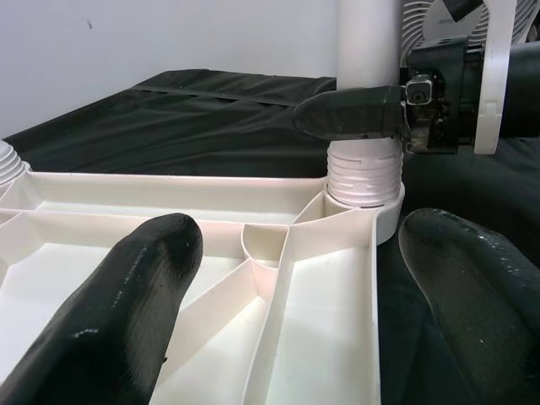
The point at column 241, row 284 sits 18.3 cm from the camera.
The point at column 146, row 236 sits 7.8 cm from the camera.
The point at column 277, row 317 sits 16.3 cm from the camera.
The point at column 520, row 256 sits 6.8 cm from the camera.
The point at column 101, row 153 sits 39.0 cm from the camera.
The point at column 240, row 182 sits 24.1 cm from the camera.
The point at column 183, row 186 has a depth from the camera of 25.4 cm.
